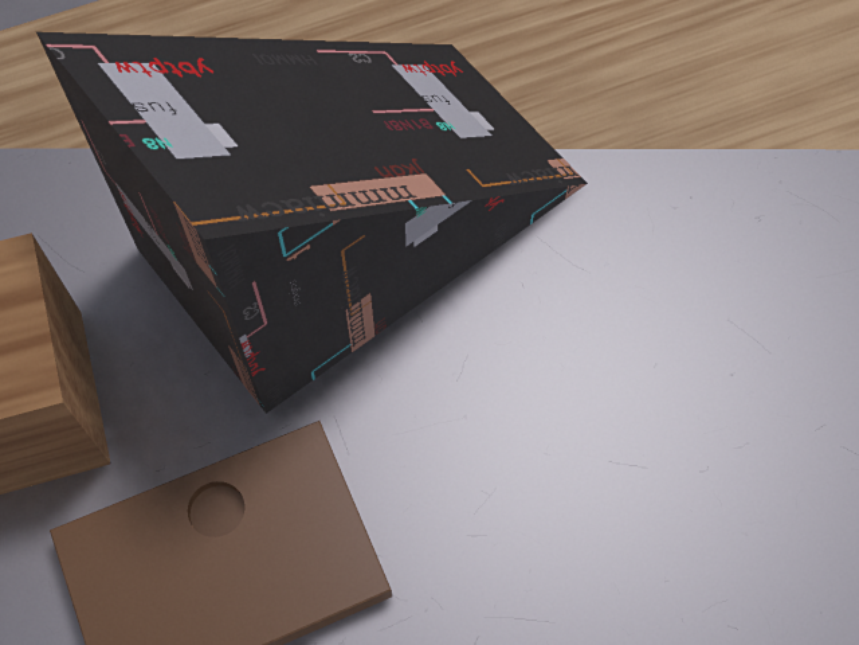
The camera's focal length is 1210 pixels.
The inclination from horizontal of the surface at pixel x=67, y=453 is 90°.
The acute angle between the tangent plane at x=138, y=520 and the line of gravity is 90°.
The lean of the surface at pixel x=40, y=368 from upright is 90°.
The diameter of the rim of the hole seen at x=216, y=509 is 2 cm.
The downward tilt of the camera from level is 66°.
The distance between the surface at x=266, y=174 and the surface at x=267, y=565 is 12 cm.
